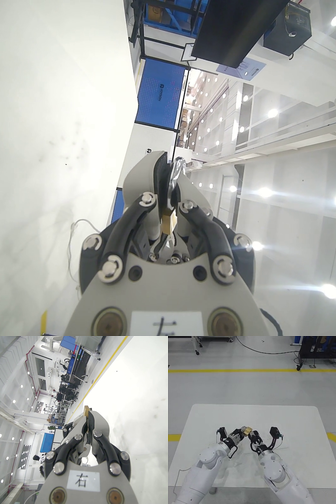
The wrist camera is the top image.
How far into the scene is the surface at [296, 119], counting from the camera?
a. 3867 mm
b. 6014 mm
b. 6014 mm
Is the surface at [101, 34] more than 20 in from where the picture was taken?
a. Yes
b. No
b. No
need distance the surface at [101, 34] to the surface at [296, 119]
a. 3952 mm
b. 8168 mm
b. 8168 mm
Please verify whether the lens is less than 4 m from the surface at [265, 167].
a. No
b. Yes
a. No
